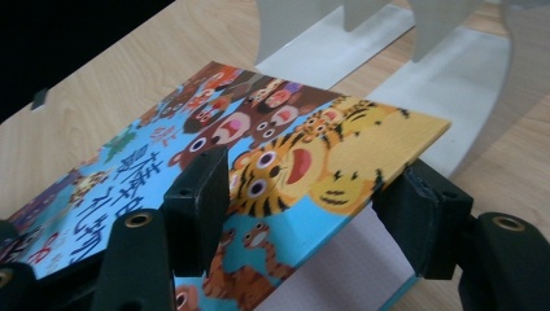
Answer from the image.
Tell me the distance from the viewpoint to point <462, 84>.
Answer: Somewhere near 19.3 cm.
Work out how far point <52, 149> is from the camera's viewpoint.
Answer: I'd say 33.2 cm.
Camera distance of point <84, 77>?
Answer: It's about 41.8 cm away.
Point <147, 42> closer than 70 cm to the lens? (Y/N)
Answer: Y.
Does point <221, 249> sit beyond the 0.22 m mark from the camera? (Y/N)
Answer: N.
